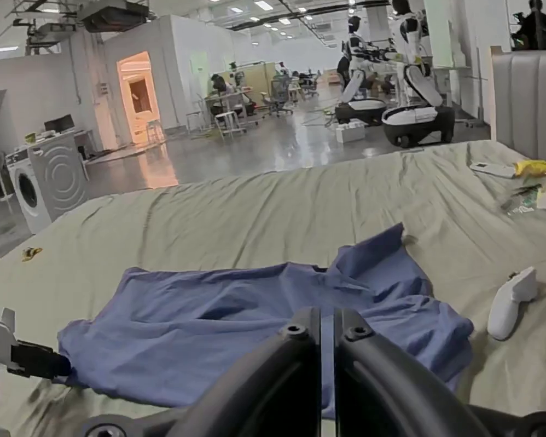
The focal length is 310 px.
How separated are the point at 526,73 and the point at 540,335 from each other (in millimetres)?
804

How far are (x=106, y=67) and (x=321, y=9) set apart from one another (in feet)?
19.618

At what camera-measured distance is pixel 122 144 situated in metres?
7.810

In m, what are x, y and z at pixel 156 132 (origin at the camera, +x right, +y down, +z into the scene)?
(-2.899, -1.994, 7.147)

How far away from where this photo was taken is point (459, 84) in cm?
346.0

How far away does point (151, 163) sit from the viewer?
504.9 cm

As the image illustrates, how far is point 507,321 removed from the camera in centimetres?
32.1

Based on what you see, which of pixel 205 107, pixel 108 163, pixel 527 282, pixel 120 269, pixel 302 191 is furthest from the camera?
pixel 205 107

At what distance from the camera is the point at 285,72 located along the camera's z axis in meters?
6.789

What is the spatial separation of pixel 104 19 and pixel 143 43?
1292mm

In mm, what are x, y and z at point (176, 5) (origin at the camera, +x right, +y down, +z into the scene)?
(-2870, -5590, 6932)

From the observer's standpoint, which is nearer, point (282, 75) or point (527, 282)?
point (527, 282)

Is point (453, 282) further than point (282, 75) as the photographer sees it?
No

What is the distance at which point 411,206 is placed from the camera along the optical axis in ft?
2.289

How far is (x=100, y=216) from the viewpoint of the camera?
1167mm

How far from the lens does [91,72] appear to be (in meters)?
6.689

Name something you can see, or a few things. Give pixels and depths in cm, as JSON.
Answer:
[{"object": "shirt", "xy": [254, 333], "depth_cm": 46.2}]

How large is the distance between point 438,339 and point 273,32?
814.4 centimetres
